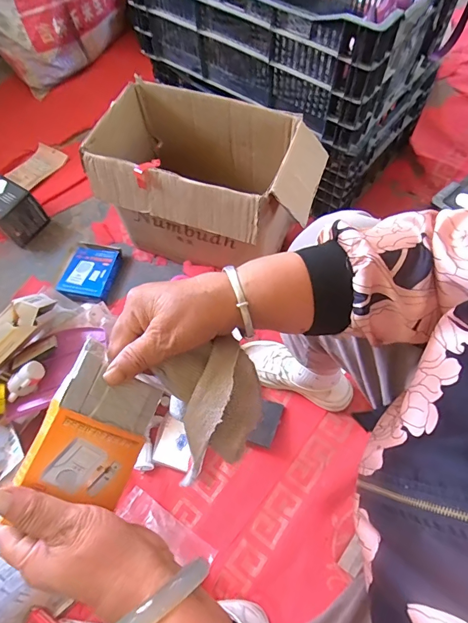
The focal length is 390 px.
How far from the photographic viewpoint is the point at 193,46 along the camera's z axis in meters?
0.880

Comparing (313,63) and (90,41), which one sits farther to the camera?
(90,41)

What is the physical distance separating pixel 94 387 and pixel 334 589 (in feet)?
2.023

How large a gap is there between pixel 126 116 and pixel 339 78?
0.434 meters

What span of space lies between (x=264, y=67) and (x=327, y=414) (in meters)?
0.718

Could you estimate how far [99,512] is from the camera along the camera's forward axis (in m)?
0.264

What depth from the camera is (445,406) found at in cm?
26.4

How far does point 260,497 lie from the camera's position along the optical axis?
0.731 metres

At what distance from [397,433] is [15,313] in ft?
2.249

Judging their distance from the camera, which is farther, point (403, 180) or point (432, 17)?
point (403, 180)

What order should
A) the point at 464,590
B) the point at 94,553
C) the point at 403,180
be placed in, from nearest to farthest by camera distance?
the point at 464,590 < the point at 94,553 < the point at 403,180

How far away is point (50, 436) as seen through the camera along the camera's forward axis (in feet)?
0.892

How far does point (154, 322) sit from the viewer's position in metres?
0.291

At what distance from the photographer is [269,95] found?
86.0 cm

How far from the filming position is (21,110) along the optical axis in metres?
1.354

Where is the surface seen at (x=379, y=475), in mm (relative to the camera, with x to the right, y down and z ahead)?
(104, 118, 283)

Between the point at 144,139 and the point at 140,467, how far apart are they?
27.72 inches

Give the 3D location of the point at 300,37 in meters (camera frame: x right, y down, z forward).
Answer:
(0.118, -0.485, 0.698)

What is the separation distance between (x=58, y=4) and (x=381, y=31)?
3.880 ft

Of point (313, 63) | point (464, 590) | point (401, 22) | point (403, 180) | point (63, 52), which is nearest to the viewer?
point (464, 590)

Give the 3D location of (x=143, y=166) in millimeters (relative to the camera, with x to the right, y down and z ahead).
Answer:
(-162, -261, 710)

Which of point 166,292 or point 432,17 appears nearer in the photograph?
point 166,292

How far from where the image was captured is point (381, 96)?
31.13 inches
